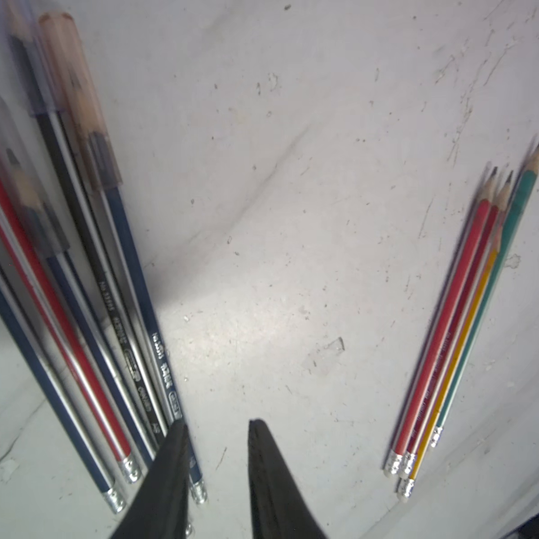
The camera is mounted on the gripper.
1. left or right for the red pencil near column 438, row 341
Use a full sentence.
With the gripper as reference, the red pencil near column 438, row 341 sits to the right.
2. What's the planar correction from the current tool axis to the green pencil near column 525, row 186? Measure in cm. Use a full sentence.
The in-plane displacement from the gripper axis to the green pencil near column 525, row 186 amounts to 16.5 cm to the right and 5.0 cm up.
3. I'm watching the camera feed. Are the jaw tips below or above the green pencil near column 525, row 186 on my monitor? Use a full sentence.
In the picture, the jaw tips are below the green pencil near column 525, row 186.
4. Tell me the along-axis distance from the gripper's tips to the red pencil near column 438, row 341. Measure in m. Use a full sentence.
Measured along the approach axis, the fingertips are short of the red pencil near column 438, row 341 by 0.078 m.
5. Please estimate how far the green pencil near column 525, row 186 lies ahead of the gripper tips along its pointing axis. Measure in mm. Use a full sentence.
Along the tool axis, the green pencil near column 525, row 186 sits beyond the tool tip by 104 mm.
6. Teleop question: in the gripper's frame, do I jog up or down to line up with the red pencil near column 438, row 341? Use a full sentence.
In gripper coordinates, pointing straight at the red pencil near column 438, row 341 requires the gripper to move down.
